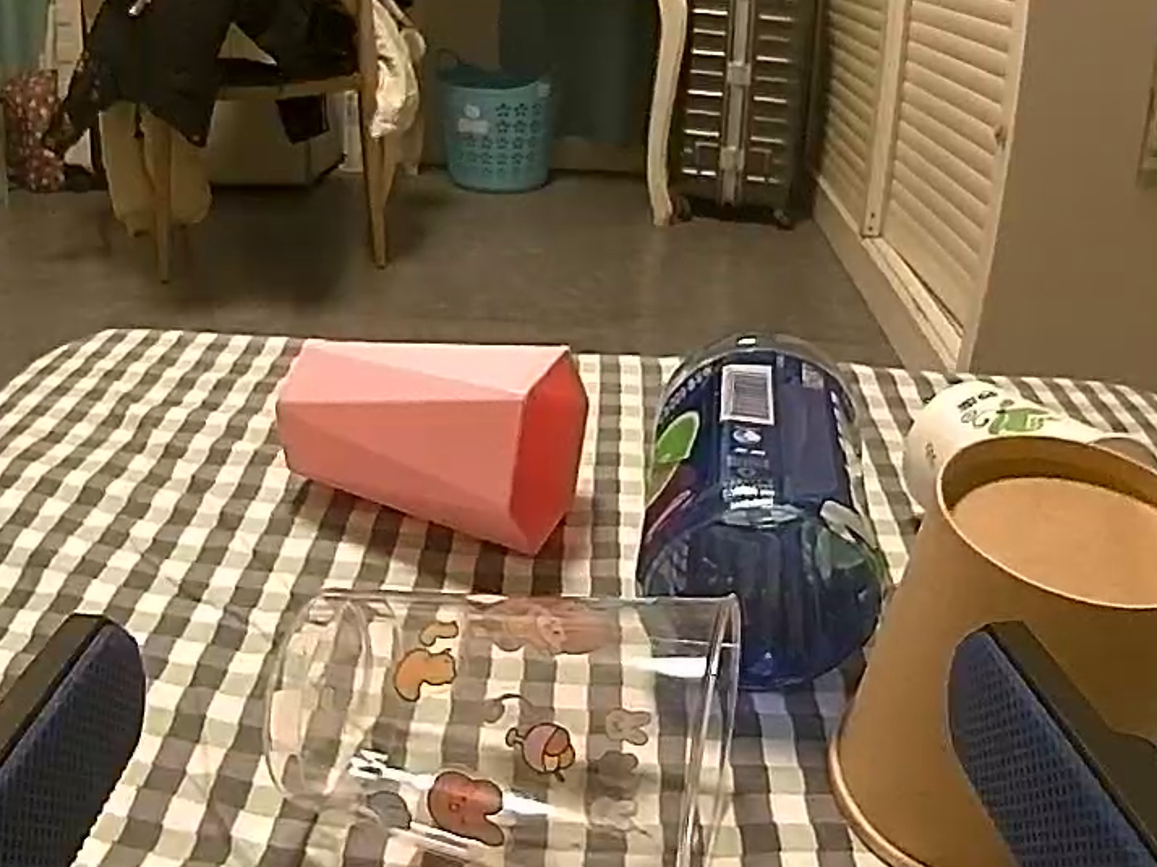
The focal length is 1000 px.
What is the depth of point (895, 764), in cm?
21.1
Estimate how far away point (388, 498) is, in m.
0.33
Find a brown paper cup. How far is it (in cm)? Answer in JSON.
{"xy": [900, 781], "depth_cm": 20.9}
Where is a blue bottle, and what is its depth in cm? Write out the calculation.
Pixel: (755, 519)
Opposite edges: (644, 532), (856, 496)
Size in pixels = √((856 - 644)² + (532 - 496)²) = 215 px
Real size ≈ 5.8 cm
Depth = focal length × real size / size in pixels = 1000 × 5.8 / 215 = 27.0 cm
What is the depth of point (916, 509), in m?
0.34
